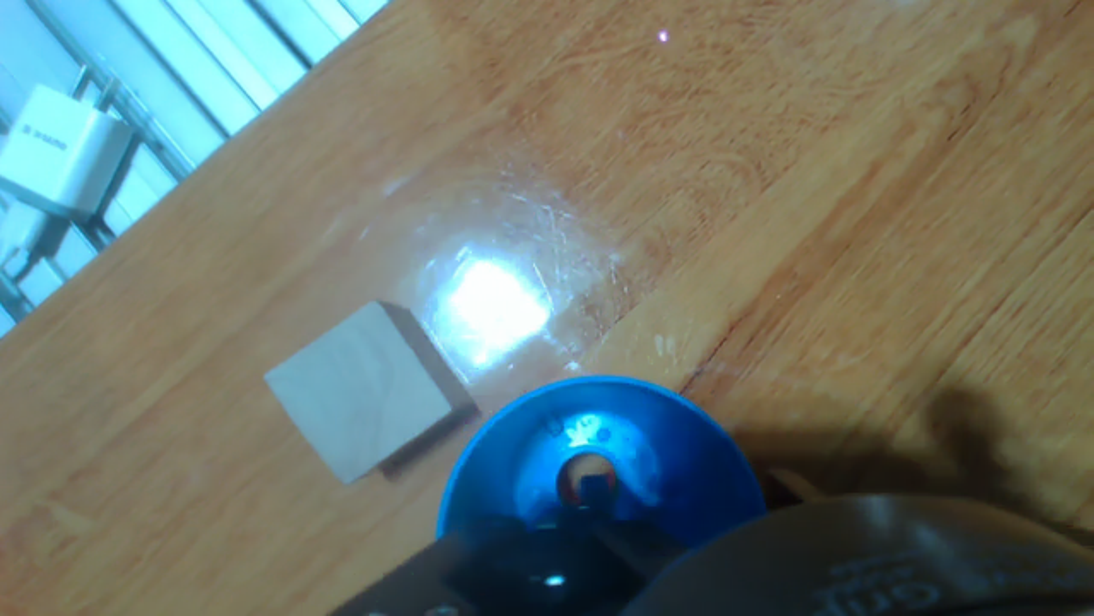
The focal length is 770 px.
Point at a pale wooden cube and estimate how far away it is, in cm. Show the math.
Position in the image: (366, 387)
Opposite edges: (328, 331), (405, 444)
Apparent size = sqrt((405 - 328)^2 + (444 - 331)^2) = 137 px
True size ≈ 4.8 cm
Depth = focal length * true size / apparent size = 770 * 4.8 / 137 = 27.0 cm
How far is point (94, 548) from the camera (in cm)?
31.7
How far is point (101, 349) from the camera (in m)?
0.323
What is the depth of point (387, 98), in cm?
32.8
